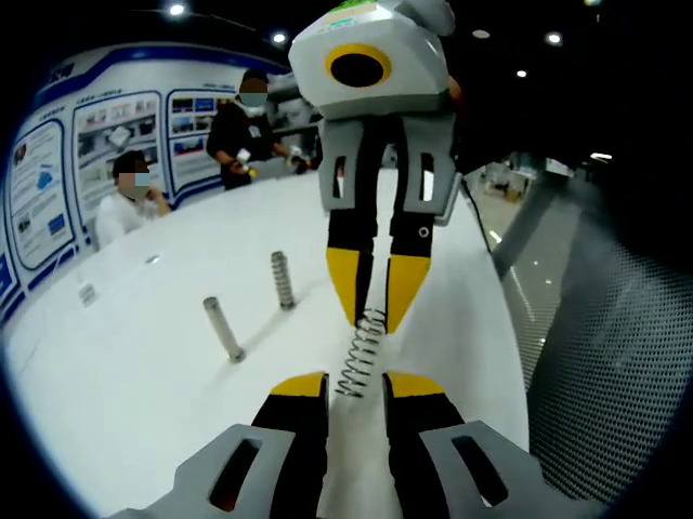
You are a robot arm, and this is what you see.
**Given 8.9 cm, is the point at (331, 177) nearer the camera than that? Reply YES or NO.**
NO

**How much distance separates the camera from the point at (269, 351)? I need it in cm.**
Its depth is about 17.0 cm.

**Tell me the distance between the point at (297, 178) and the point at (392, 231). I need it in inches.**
roughly 47.6 in

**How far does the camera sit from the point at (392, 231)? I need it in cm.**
Approximately 11.6 cm.

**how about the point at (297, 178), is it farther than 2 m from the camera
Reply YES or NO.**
NO

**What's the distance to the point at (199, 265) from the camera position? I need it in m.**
0.309 m from the camera.

